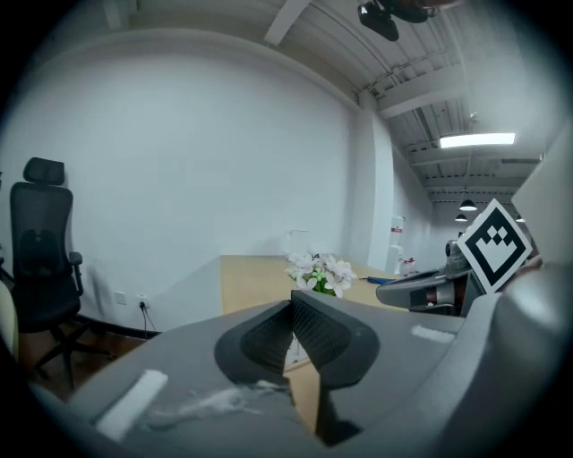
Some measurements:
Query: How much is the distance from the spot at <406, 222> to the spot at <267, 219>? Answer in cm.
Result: 311.5 centimeters
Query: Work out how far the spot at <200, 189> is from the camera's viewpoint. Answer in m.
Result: 0.740 meters
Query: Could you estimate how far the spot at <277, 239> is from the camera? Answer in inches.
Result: 40.1 inches
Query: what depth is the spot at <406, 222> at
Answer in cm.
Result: 240.6 centimeters
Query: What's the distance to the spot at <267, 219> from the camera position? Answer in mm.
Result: 967 millimeters
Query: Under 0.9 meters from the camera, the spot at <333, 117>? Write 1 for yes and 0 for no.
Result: 0
